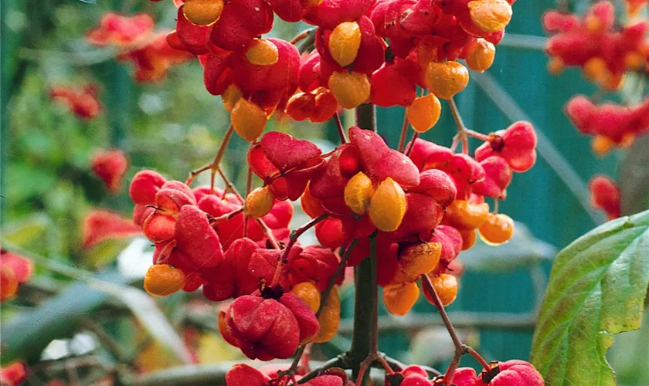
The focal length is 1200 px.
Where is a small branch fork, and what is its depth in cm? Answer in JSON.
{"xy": [292, 243], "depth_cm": 21.7}
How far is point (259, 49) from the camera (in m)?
0.217
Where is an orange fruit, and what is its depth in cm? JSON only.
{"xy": [387, 205], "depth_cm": 20.7}
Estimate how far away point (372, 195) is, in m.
0.209
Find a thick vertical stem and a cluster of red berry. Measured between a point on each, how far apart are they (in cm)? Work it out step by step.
Thick vertical stem: at (365, 282), depth ≈ 23.3 cm
Cluster of red berry: at (340, 215), depth ≈ 21.8 cm
Difference across the image ≈ 1.4 cm
Depth difference = 23.3 - 21.8 = 1.5 cm
Total distance = √(difference across the image² + depth difference²) = √(1.4² + 1.5²) = 2.1 cm
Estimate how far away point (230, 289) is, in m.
0.233
